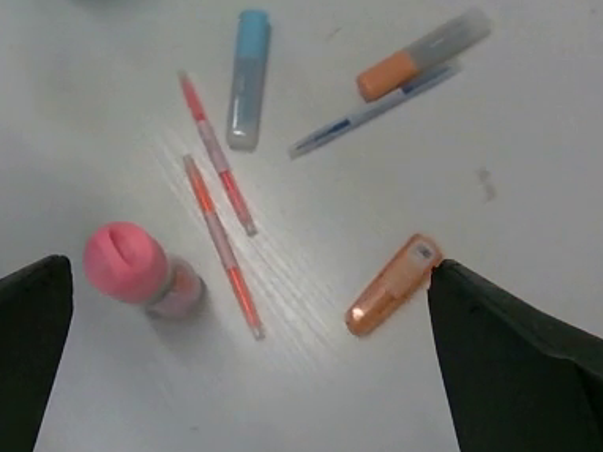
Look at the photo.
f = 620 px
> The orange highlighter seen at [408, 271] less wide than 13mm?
no
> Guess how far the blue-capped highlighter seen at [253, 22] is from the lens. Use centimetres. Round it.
51cm
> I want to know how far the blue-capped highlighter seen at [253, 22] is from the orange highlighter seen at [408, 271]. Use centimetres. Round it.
24cm
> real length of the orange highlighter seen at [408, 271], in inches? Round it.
3in
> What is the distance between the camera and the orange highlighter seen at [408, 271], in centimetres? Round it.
44cm
